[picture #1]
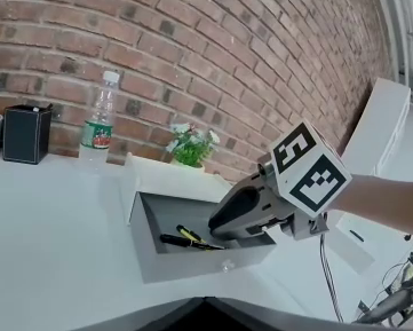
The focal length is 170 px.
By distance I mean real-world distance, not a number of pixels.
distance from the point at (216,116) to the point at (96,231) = 51.1 centimeters
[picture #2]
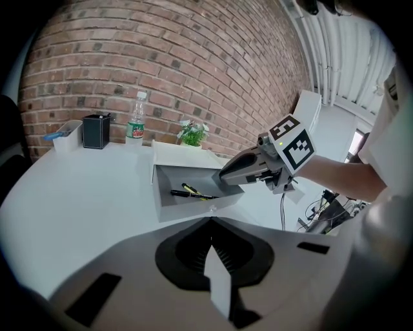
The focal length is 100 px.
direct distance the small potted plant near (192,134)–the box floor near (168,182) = 24.5 centimeters
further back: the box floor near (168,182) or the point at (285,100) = the point at (285,100)
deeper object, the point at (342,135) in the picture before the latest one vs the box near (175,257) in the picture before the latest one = the point at (342,135) in the picture before the latest one
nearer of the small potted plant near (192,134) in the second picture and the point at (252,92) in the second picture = the small potted plant near (192,134) in the second picture
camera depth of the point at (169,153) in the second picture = 28.1 centimeters
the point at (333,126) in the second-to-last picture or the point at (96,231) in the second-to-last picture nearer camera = the point at (96,231) in the second-to-last picture
